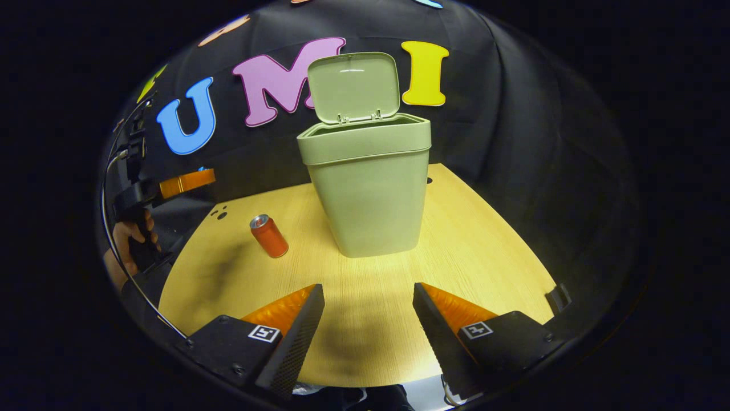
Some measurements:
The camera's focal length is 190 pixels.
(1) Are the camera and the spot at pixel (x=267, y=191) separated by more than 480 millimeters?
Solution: yes
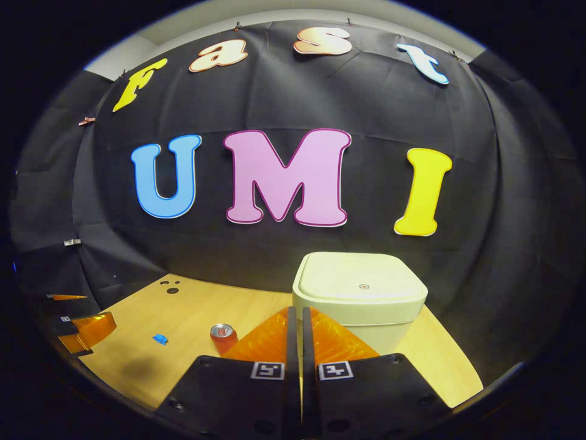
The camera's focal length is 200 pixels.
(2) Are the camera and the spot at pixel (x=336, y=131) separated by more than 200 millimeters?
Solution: yes
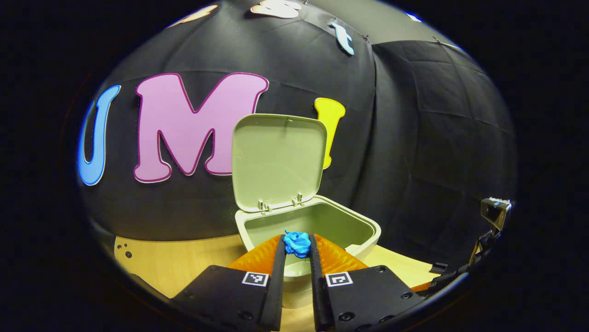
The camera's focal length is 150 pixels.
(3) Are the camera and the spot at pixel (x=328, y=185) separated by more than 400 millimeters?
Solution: yes
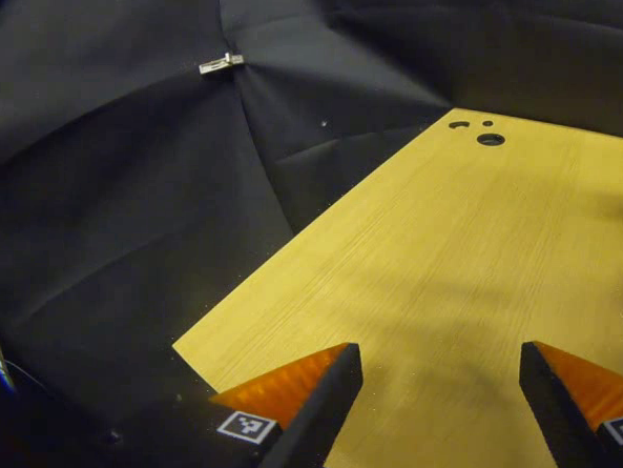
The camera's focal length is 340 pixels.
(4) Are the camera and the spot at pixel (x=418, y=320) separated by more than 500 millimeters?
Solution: no
